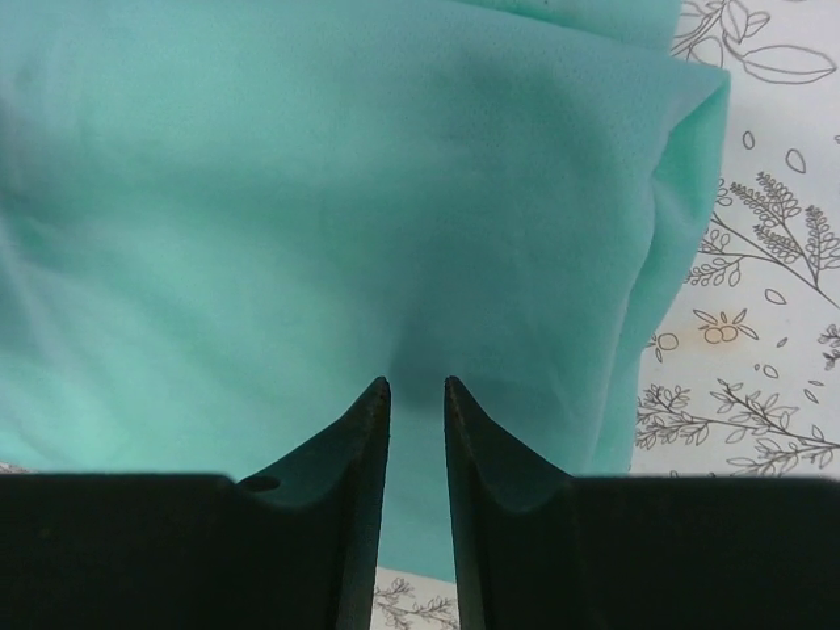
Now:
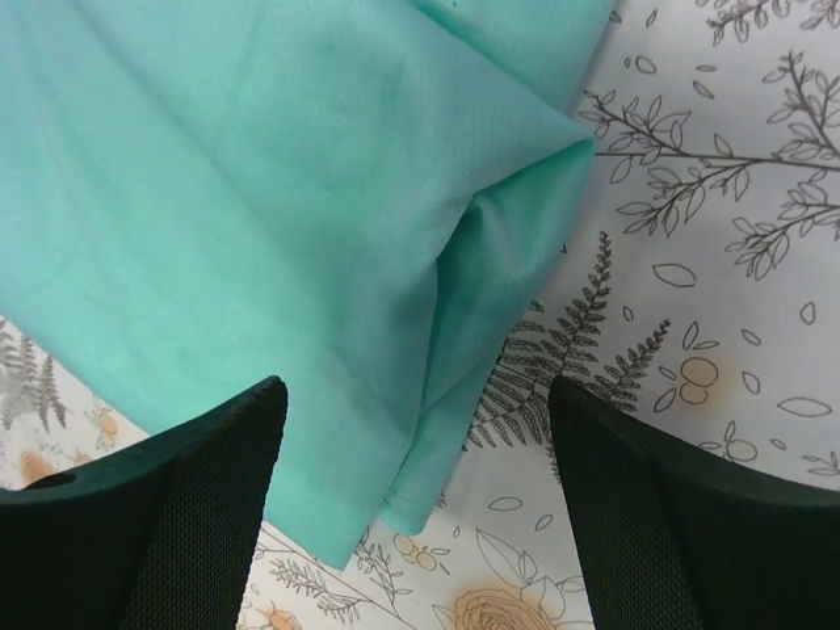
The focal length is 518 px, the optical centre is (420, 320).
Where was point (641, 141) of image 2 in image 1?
[756, 419]
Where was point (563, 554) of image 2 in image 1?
out of view
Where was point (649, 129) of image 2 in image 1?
[763, 413]
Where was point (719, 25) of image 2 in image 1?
[832, 358]
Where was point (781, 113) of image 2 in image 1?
out of view
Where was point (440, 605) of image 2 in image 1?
out of view
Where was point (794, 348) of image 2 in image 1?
out of view
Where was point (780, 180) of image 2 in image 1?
out of view
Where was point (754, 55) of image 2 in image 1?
out of view
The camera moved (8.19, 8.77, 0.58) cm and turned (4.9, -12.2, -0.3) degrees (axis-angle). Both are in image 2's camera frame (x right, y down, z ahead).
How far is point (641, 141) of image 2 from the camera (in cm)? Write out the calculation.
Match in image 1: (756, 419)
Lens distortion: small
With the camera's turn undone = (756, 419) rotated by (-4.9, 12.2, 0.3) degrees = (952, 492)
Shift in y = 492 − 141 = 351 px
Pixels from centre = 492 − 320 = 172 px
Depth = (focal length × move down − pixels from centre × move ahead) / shift = (518 × 8.77 − 172 × 0.58) / 351 = (4542.86 − 99.76) / 351 = 4443.1 / 351 = 12.7 cm
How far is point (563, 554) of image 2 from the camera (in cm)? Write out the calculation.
Match in image 1: out of view, so can't triangulate
Estimated depth ≈ 16.9 cm
